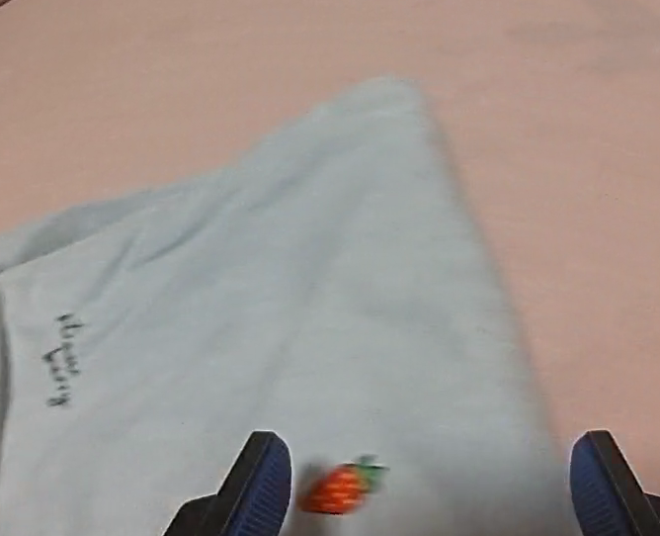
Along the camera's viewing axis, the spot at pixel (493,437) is 14.7 cm out.
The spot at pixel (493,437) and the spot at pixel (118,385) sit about 13.3 cm from each other.
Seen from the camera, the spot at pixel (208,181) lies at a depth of 23.9 cm.
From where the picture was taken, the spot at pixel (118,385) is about 20.7 cm away.
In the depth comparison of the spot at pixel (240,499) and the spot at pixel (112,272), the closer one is the spot at pixel (240,499).
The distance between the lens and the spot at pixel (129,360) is 21.2 cm.
